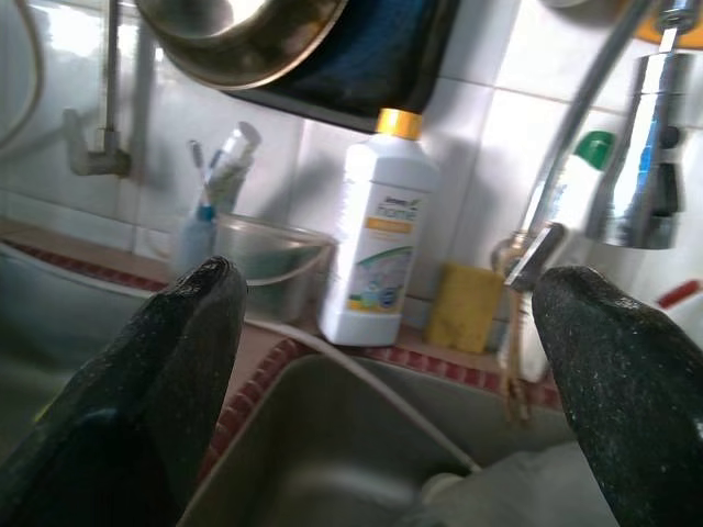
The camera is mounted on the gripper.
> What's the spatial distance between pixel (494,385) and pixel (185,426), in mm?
410 mm
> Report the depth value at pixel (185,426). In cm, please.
6.9 cm
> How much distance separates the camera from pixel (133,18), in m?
0.487 m
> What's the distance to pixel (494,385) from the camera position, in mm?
430 mm
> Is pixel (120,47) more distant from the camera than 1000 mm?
no
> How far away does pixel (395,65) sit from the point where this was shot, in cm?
41.1 cm
